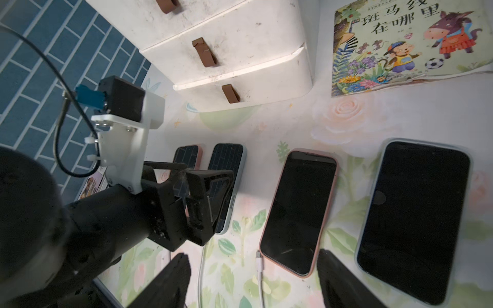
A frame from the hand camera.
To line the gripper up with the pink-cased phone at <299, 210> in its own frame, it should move 67 millimeters right and 76 millimeters down.
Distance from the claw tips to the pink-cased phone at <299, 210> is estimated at 158 millimeters.
